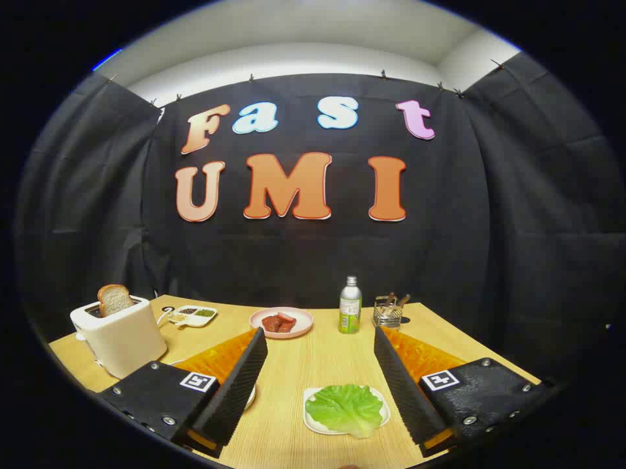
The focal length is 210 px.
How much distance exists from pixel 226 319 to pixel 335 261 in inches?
19.87

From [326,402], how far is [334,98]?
1.259 m

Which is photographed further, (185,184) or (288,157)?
(185,184)

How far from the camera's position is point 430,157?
812mm

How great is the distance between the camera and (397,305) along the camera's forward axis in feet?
1.855

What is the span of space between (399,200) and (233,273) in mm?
825

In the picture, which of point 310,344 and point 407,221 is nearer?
point 310,344

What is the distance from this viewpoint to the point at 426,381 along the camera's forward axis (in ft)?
0.191

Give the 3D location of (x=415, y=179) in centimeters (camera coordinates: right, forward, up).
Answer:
(44.2, 82.6, 28.0)

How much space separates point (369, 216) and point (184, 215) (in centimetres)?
90.0

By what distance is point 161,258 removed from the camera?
98.6 centimetres

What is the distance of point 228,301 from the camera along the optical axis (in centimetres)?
94.2

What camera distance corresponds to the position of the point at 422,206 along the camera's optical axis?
82.7 cm

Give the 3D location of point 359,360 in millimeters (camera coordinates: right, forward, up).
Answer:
(109, 419, -346)

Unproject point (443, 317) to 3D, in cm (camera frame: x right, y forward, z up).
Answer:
(62.5, 81.3, -45.3)

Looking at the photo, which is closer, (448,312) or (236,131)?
(448,312)

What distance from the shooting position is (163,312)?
2.003ft

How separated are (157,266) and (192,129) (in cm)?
92.1

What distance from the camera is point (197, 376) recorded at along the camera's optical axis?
2.51 inches

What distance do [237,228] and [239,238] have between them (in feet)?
0.178

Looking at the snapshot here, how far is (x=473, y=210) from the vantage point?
2.492 feet
